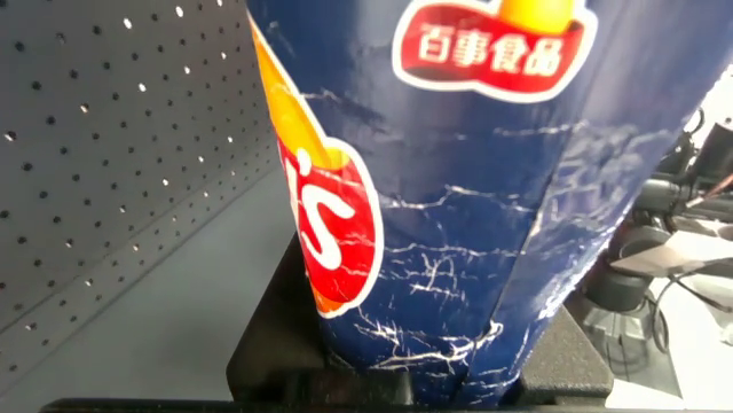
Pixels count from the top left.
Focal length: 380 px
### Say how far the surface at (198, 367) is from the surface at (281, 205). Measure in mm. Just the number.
237

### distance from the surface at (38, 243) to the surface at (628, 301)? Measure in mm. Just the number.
669

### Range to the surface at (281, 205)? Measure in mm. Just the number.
512

